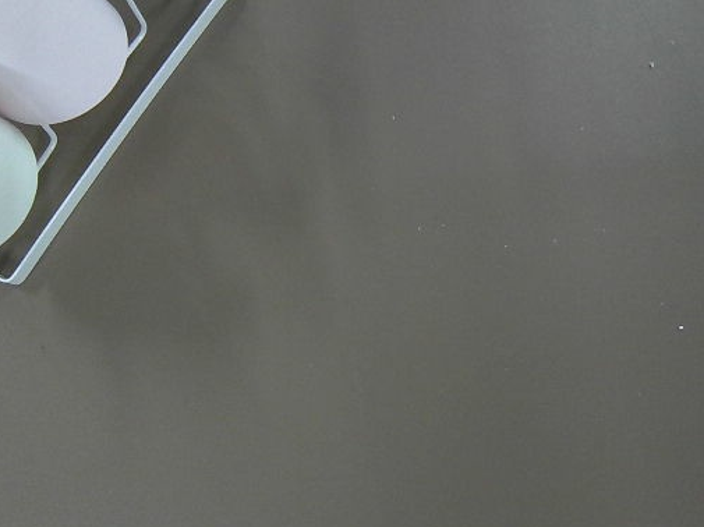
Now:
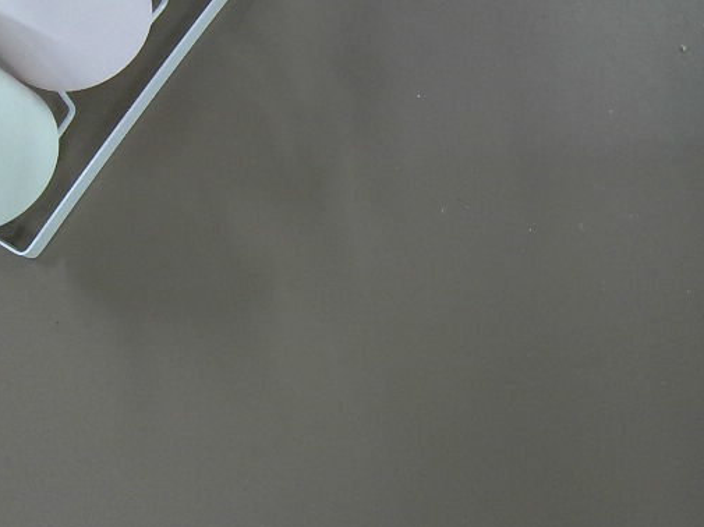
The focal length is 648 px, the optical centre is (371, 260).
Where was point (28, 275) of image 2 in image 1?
[13, 301]
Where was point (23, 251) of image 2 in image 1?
[7, 278]
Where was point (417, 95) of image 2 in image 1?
[392, 117]
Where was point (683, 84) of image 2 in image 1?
[652, 100]
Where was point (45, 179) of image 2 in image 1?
[25, 209]
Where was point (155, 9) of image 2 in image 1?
[132, 40]
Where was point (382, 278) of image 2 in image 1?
[360, 297]
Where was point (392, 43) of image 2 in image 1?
[366, 68]
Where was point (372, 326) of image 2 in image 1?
[352, 345]
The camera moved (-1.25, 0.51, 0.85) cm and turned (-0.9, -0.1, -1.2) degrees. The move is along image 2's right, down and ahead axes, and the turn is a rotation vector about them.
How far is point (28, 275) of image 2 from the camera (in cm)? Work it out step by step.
In image 1: (13, 301)
Lens distortion: small
Without the rotation = (13, 301) rotated by (0.9, 0.1, 1.2) degrees = (14, 283)
Disparity in x = 14 - 28 = -14 px
Pixels from centre = 14 - 371 = -357 px
Depth = (focal length × move right - pixels from centre × move ahead) / disparity = (648 × (-1.25) - (-357) × 0.85) / (-14) = (-810 - (-303.45)) / (-14) = -506.55 / (-14) = 36.2 cm
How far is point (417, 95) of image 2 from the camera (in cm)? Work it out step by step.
In image 1: (392, 117)
Lens distortion: small
Without the rotation = (392, 117) rotated by (0.9, 0.1, 1.2) degrees = (396, 107)
Disparity in x = 396 - 417 = -21 px
Pixels from centre = 396 - 371 = 25 px
Depth = (focal length × move right - pixels from centre × move ahead) / disparity = (648 × (-1.25) - 25 × 0.85) / (-21) = (-810 - 21.25) / (-21) = -831.25 / (-21) = 39.6 cm
